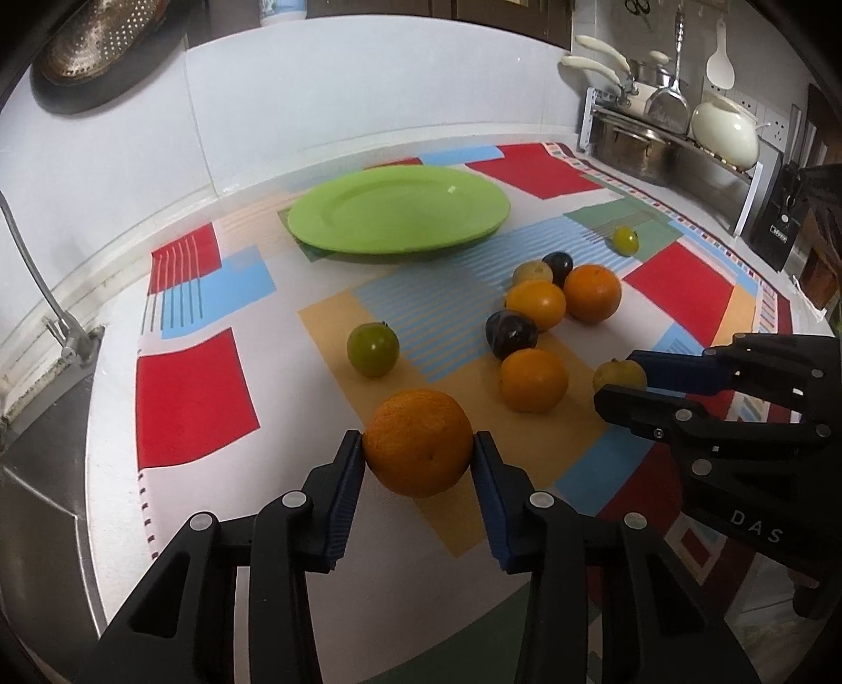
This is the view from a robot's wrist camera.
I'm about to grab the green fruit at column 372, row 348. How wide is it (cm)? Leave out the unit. 2.8
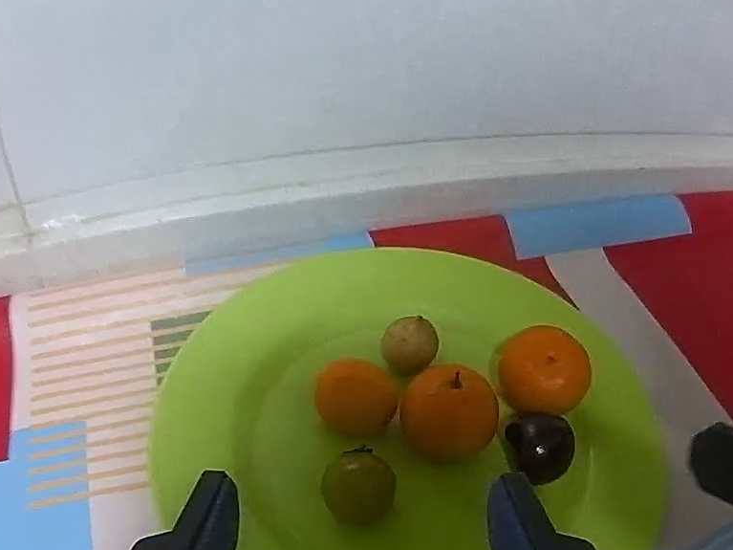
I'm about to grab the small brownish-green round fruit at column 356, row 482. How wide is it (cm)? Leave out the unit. 2.7
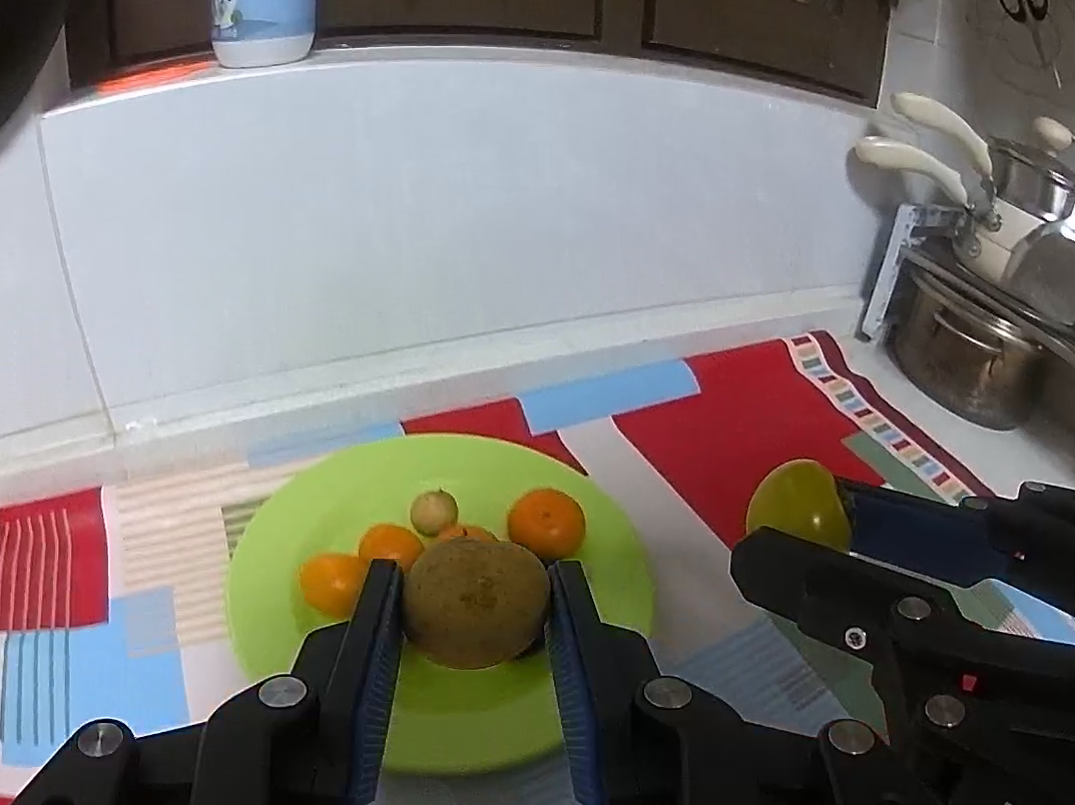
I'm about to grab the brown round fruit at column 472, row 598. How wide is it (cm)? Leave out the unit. 2.6
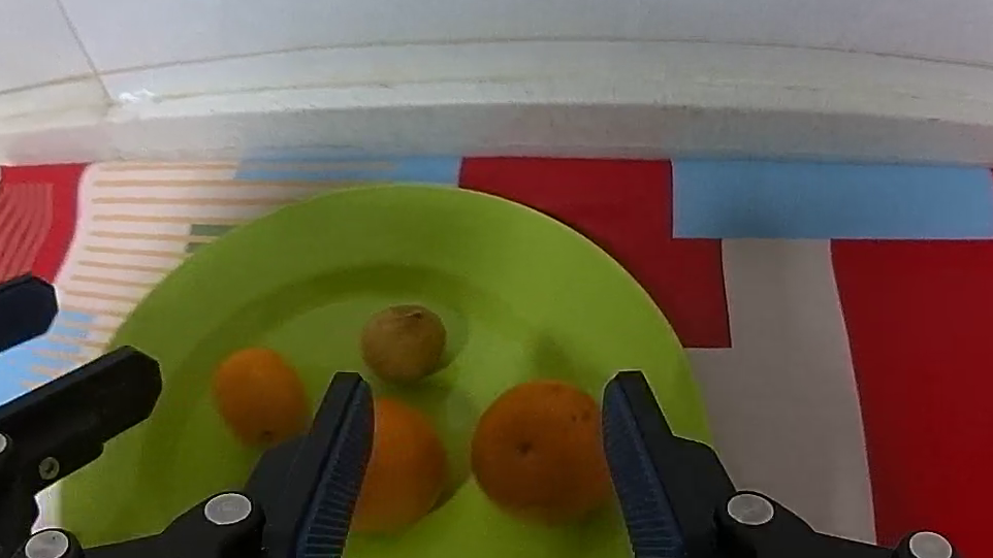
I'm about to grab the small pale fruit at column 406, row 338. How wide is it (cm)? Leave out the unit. 2.8
